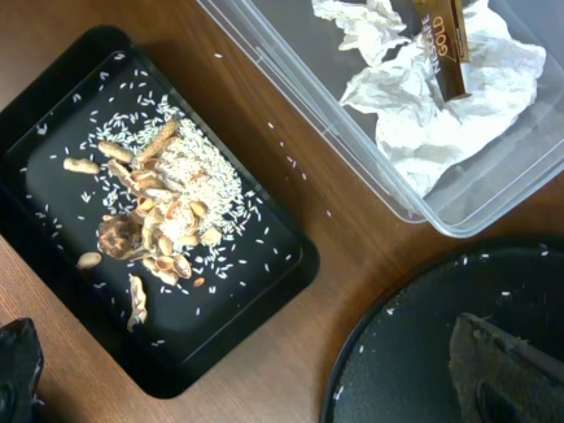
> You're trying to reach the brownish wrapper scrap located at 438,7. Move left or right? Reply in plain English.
To line up with the brownish wrapper scrap located at 438,7, the gripper must shift right.
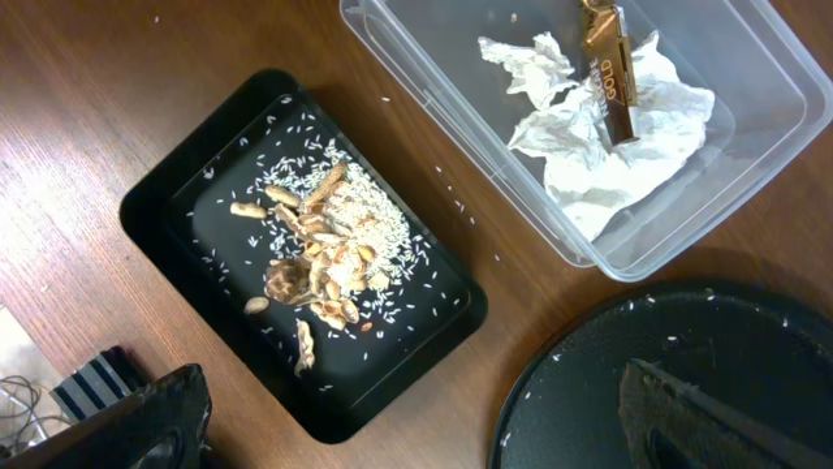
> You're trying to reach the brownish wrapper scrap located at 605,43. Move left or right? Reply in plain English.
To line up with the brownish wrapper scrap located at 605,43, the gripper must shift right.
